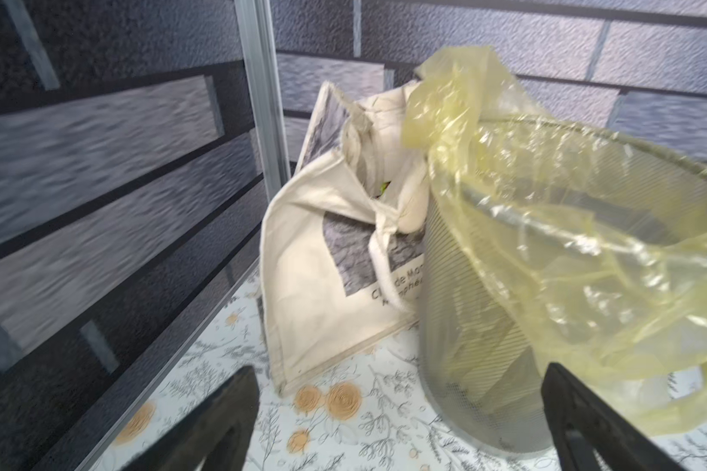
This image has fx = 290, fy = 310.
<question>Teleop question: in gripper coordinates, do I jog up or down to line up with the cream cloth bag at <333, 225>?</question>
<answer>down</answer>
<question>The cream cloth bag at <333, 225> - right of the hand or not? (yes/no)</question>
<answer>no</answer>
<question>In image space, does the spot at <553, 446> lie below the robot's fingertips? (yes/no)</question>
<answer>yes</answer>
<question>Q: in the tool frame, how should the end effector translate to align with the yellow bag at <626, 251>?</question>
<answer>right: 10.2 centimeters and up: 1.5 centimeters</answer>
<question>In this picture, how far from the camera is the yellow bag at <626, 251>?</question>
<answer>12.9 centimeters</answer>
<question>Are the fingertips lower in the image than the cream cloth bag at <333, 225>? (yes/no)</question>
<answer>yes</answer>
